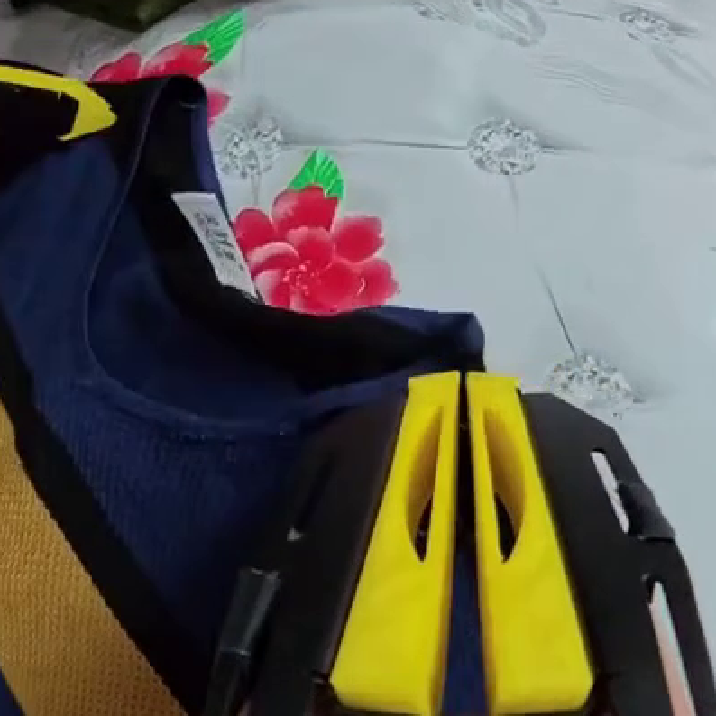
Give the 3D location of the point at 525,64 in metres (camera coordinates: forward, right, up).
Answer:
(0.239, 0.085, 0.161)

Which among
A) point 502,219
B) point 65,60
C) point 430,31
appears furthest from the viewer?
point 65,60

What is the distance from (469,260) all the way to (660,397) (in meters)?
0.096

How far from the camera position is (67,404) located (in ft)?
0.714

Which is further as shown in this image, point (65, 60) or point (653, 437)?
point (65, 60)

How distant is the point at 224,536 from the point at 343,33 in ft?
0.906

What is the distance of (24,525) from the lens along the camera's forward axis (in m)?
0.202

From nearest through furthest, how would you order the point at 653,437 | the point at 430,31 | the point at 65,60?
the point at 653,437
the point at 430,31
the point at 65,60

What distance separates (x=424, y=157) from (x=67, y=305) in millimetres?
189

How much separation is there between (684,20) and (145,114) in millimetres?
331

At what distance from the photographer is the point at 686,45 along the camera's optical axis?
229 millimetres

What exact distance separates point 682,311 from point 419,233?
11.7cm

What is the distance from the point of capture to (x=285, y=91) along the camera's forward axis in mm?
261

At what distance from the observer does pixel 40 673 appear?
17.6 centimetres

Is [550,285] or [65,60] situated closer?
[550,285]

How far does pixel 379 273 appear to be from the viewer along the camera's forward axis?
212 millimetres

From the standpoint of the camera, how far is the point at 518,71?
23.8 cm

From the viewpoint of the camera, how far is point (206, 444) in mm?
197

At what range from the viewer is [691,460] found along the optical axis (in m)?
0.161

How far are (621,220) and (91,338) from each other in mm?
249

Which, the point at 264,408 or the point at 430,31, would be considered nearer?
the point at 264,408

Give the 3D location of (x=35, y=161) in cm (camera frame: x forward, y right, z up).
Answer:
(27.5, -20.5, 12.3)

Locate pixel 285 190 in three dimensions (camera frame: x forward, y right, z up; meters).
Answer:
(0.236, -0.036, 0.080)
